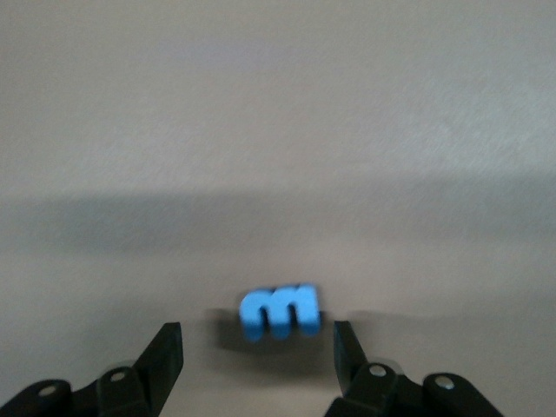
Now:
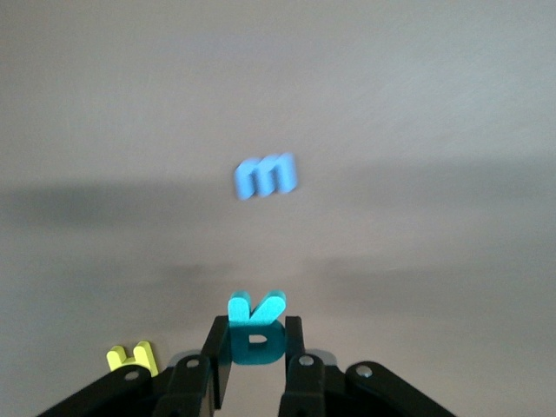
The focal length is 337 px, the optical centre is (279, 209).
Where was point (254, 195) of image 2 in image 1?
[263, 337]
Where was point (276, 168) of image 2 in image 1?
[293, 307]
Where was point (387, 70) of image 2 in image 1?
[448, 179]
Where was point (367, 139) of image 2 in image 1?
[418, 269]
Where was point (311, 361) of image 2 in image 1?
on the gripper
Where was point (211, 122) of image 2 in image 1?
[210, 242]
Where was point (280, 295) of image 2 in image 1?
moved
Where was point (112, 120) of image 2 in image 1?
[90, 235]
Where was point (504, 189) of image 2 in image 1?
out of view
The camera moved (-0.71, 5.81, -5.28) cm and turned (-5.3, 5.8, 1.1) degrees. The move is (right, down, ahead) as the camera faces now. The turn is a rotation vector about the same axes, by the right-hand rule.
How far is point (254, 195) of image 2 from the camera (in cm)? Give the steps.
Same point in image 1: (263, 337)
Lens distortion: small
Corrected for the turn = (263, 337) rotated by (5.3, -5.8, -1.1) degrees = (232, 304)
Parallax in y = 304 - 195 = 109 px
Pixels from centre = 304 - 209 = 95 px
Depth = (focal length * move down - pixels from centre * move ahead) / parallax = (337 * 5.81 - 95 * (-5.28)) / 109 = (1957.97 - (-501.6)) / 109 = 2459.57 / 109 = 22.6 cm
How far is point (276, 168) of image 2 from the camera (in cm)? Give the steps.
Same point in image 1: (293, 307)
Lens distortion: small
Corrected for the turn = (293, 307) rotated by (5.3, -5.8, -1.1) degrees = (260, 274)
Parallax in y = 274 - 168 = 106 px
Pixels from centre = 274 - 209 = 65 px
Depth = (focal length * move down - pixels from centre * move ahead) / parallax = (337 * 5.81 - 65 * (-5.28)) / 106 = (1957.97 - (-343.2)) / 106 = 2301.17 / 106 = 21.7 cm
